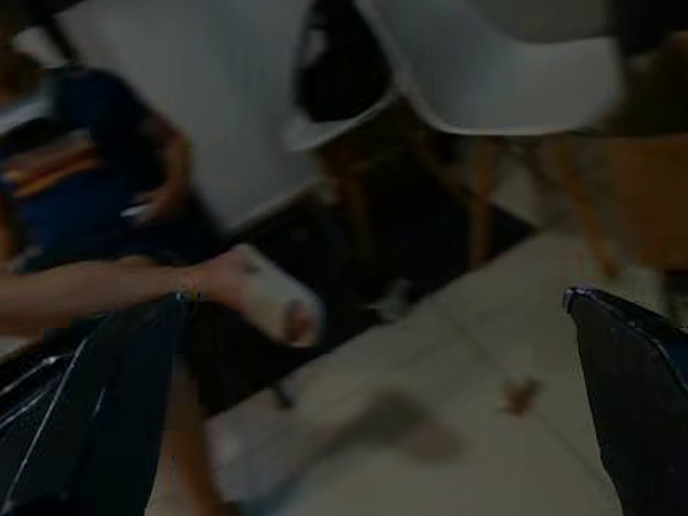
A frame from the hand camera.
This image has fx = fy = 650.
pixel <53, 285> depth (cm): 105.0
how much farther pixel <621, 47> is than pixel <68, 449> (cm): 84.4
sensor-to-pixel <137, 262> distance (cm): 119.5
